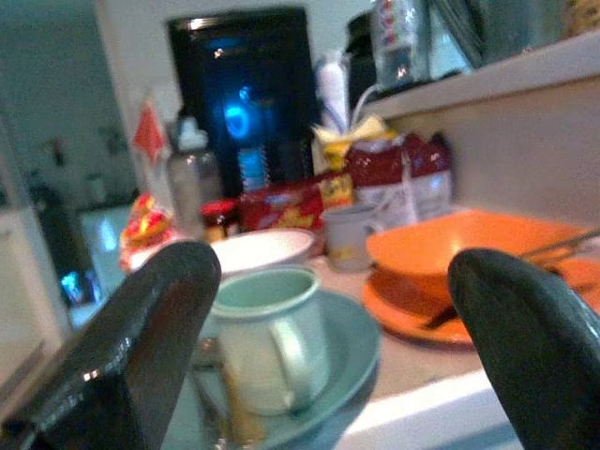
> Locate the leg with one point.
There isn't a leg in this view.
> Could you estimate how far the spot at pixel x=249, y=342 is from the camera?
23.7 centimeters
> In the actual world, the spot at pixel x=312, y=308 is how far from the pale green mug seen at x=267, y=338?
4.0 centimeters
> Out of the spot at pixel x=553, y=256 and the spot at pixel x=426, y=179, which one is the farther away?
The spot at pixel x=426, y=179
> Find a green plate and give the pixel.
x=352, y=342
